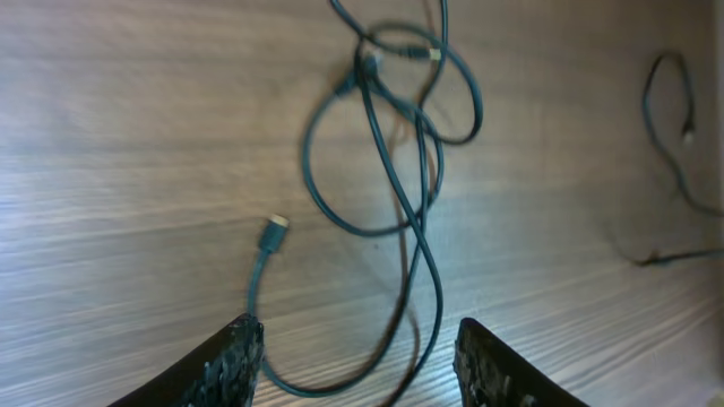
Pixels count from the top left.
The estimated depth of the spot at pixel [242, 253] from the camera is 10.6 in.
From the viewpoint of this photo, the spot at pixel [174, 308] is 9.8 in away.
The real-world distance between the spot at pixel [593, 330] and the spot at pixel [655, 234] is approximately 7.8 in.
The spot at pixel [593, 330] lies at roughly 18.6 in from the camera.
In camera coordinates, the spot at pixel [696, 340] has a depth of 23.9 in.
